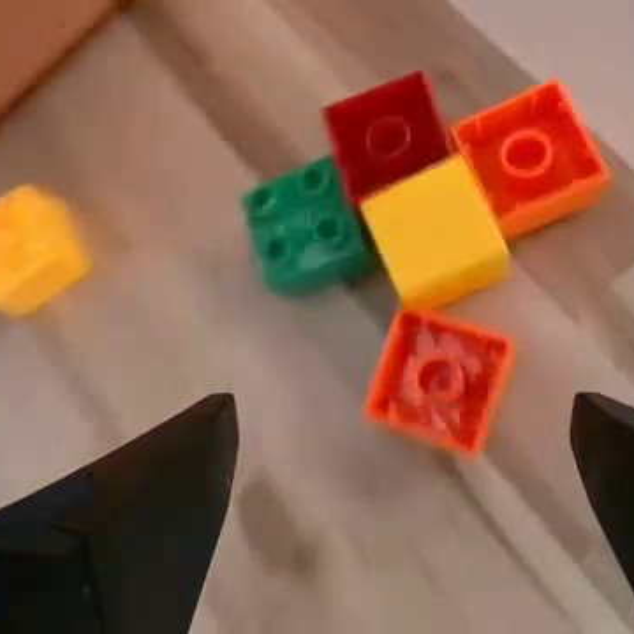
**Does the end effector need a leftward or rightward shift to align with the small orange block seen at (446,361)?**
Right.

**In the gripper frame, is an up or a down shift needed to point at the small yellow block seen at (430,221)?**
Up.

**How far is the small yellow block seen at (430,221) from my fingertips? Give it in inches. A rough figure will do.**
Approximately 2 inches.

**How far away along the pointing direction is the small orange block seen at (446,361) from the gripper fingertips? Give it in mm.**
Approximately 41 millimeters.

